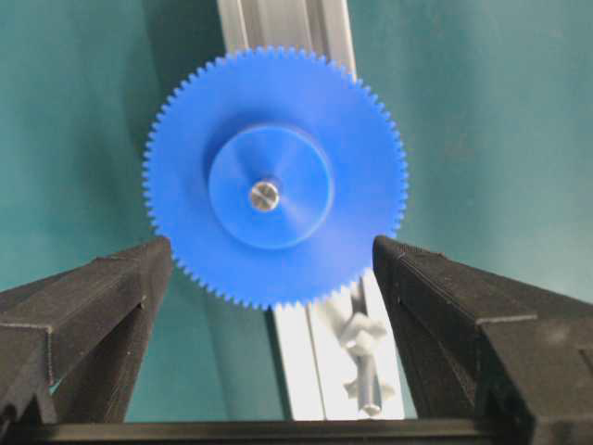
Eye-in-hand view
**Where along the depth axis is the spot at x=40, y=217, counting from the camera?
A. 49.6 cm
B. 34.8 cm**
B

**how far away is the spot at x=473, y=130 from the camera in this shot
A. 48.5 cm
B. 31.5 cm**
B

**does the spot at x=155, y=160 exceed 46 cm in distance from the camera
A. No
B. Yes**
A

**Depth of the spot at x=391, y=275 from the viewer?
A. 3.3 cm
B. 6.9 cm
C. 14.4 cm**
C

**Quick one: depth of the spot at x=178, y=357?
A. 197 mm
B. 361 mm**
B

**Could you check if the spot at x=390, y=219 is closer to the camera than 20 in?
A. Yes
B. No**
A

